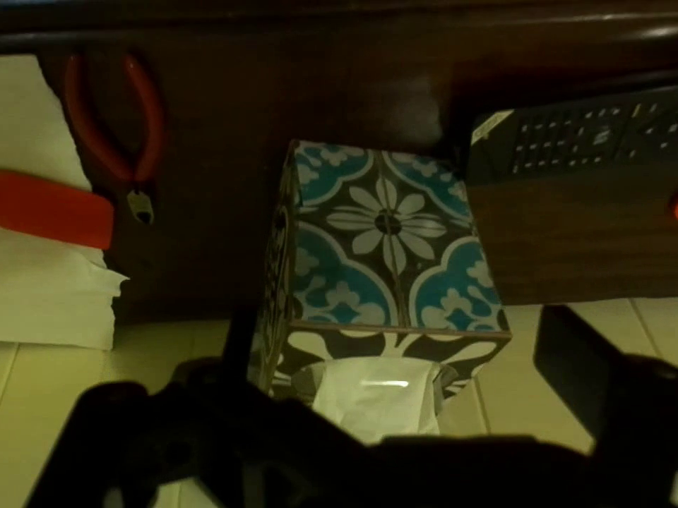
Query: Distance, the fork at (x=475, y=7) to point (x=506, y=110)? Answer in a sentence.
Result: The camera can't see the fork from here.
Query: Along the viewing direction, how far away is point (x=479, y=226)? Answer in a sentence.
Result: It's about 388 millimeters away.
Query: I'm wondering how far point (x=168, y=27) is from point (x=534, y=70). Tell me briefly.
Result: About 191 millimeters, straight-line.
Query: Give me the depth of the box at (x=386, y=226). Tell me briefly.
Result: Estimated at 272 millimeters.
